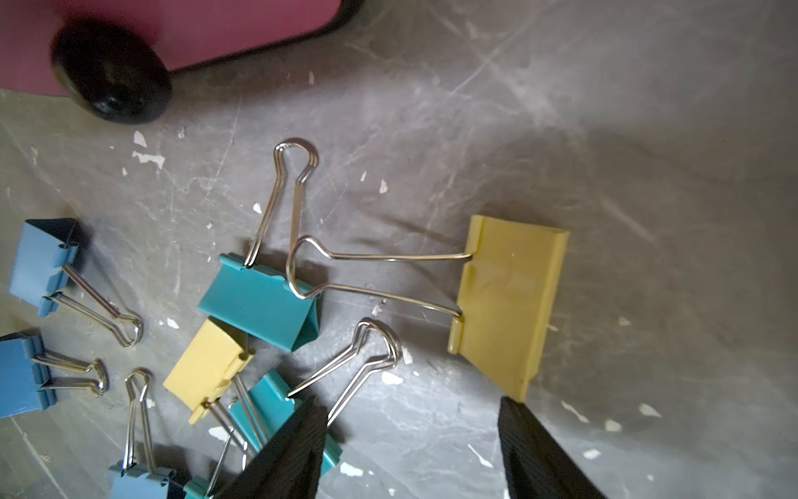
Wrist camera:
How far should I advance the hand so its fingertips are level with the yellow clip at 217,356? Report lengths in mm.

33

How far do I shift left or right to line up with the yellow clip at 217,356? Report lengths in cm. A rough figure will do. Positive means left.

9

